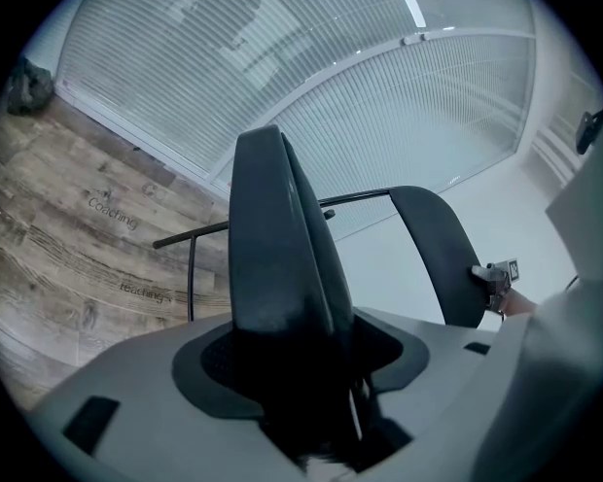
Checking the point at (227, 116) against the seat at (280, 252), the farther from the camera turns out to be the point at (227, 116).
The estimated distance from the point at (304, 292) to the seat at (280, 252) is 1.1 in.
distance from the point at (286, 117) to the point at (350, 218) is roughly 32.9 in
